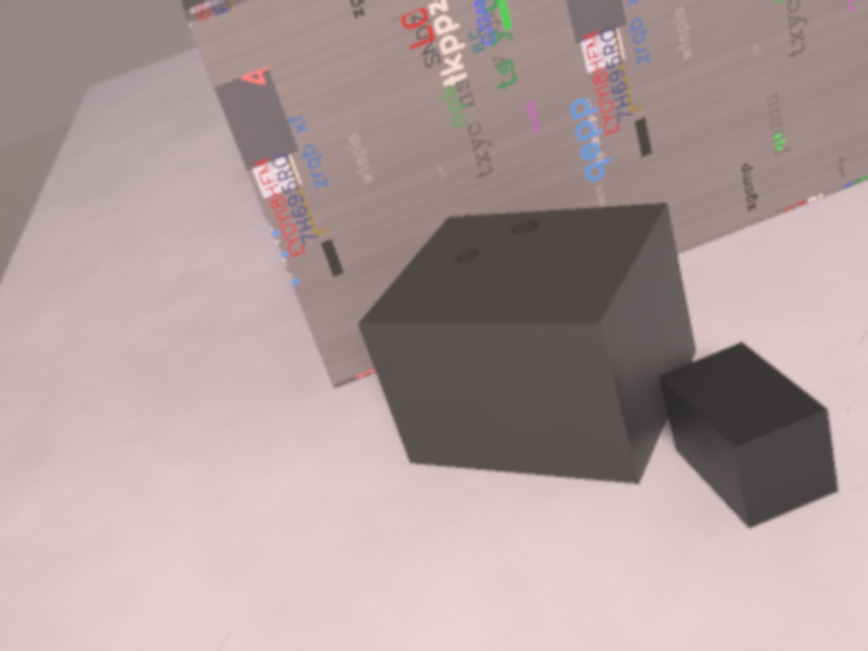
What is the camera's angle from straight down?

about 61°

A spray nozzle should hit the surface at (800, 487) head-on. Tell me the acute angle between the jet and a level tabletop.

about 0°

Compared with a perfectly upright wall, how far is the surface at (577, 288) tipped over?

about 90°

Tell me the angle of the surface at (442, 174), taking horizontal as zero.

about 90°

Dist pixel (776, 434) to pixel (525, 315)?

about 6.7 centimetres

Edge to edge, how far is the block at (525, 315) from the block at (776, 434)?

about 0.6 centimetres

